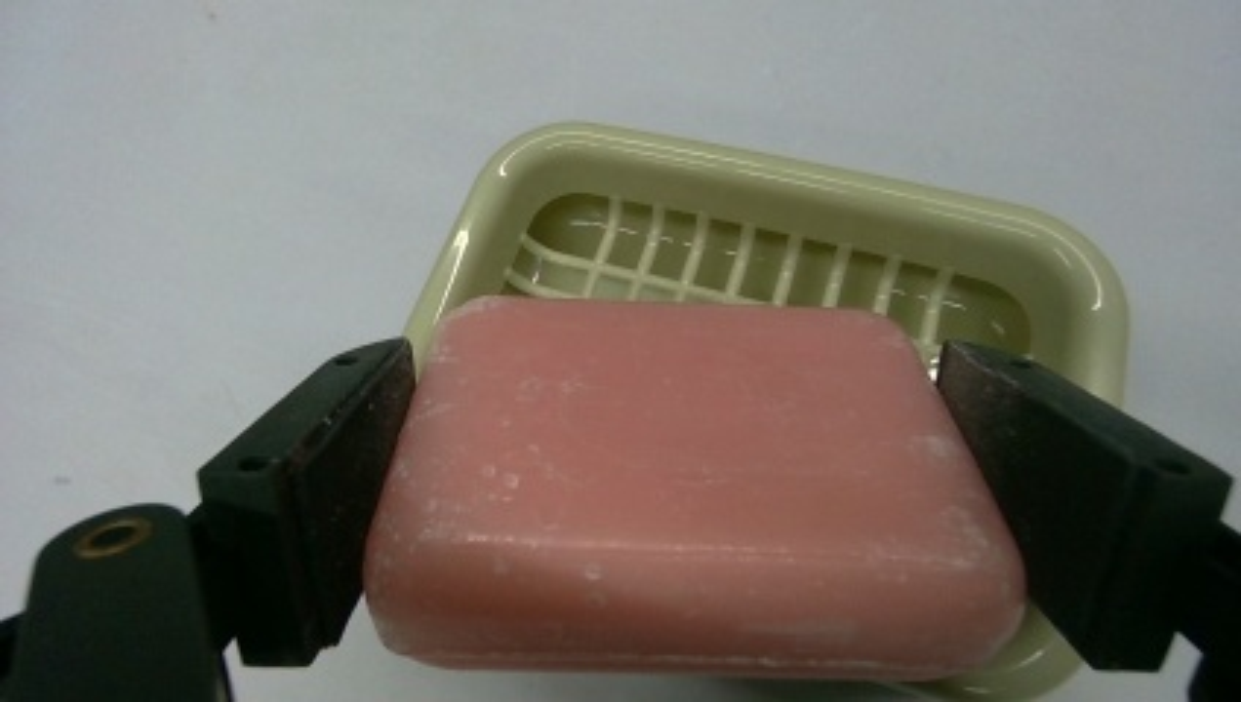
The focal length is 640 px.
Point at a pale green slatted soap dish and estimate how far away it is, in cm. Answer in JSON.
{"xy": [613, 212], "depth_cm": 14.2}
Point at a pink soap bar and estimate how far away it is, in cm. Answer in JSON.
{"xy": [686, 498], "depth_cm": 7.0}
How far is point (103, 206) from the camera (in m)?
0.187
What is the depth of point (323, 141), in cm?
18.5
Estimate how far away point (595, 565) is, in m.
0.066
